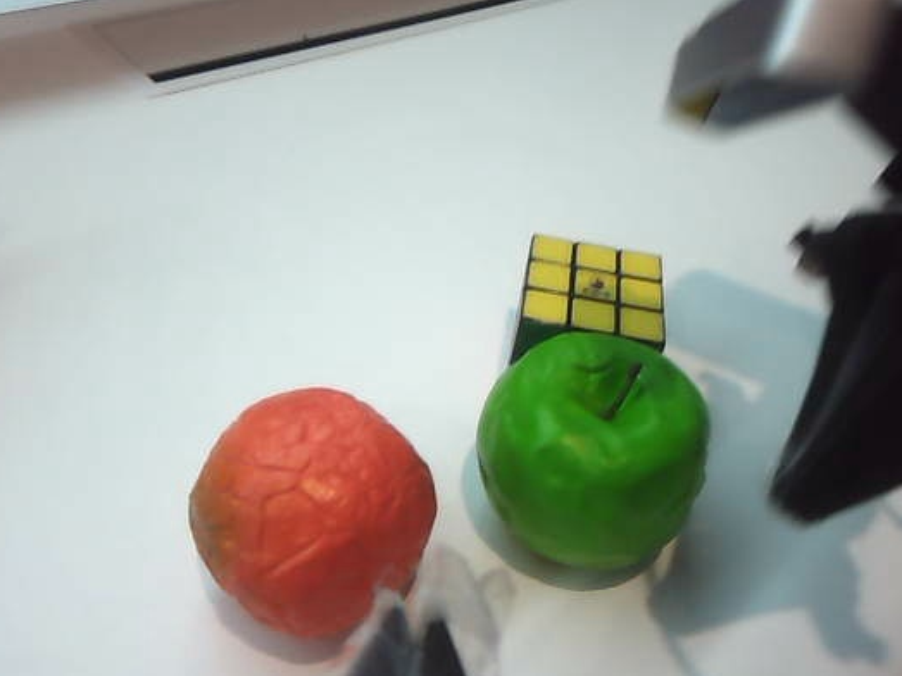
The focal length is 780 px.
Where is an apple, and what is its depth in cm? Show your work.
Location: (595, 423)
Edges: (577, 567), (604, 336)
Size in pixels = sqrt((604 - 577)**2 + (567 - 336)**2) = 233 px
True size ~ 7.9 cm
Depth = focal length * true size / size in pixels = 780 * 7.9 / 233 = 26.4 cm
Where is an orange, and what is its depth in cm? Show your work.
Location: (314, 495)
Edges: (231, 594), (395, 430)
Size in pixels = sqrt((395 - 231)**2 + (594 - 430)**2) = 232 px
True size ~ 6.5 cm
Depth = focal length * true size / size in pixels = 780 * 6.5 / 232 = 21.9 cm
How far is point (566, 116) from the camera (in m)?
0.538
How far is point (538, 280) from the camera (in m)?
0.314
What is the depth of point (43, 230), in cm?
38.5
